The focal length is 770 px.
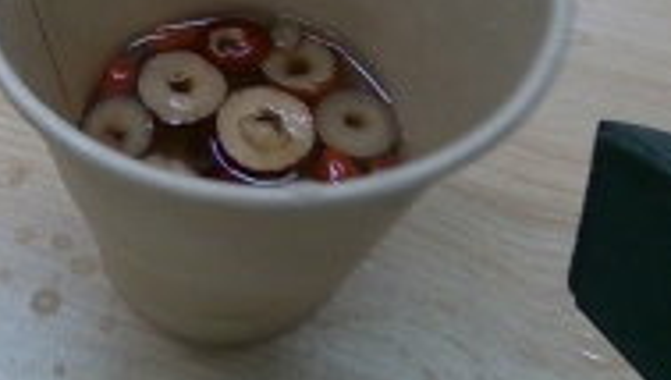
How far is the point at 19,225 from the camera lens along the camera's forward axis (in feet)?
0.51

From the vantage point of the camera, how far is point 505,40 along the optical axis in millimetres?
112

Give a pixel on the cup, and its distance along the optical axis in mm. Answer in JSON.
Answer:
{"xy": [271, 211], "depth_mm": 84}

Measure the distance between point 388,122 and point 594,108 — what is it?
74 millimetres

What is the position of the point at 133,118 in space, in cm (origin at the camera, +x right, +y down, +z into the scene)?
(-3.6, -1.3, 13.5)

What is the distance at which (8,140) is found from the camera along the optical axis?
16.4cm

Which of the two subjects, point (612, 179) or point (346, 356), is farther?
point (346, 356)

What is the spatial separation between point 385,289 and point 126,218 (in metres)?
0.08

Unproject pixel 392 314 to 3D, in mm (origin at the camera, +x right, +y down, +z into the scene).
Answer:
(10, 24, 163)

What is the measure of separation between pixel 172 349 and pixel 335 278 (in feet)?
0.13

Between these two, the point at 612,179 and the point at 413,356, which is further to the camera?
the point at 413,356

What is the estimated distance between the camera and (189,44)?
14.4cm

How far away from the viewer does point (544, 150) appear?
189 mm

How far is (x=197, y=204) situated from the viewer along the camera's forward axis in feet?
0.27

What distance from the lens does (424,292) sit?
0.17 meters

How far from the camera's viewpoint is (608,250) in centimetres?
9.6

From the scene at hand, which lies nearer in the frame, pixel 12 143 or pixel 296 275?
pixel 296 275
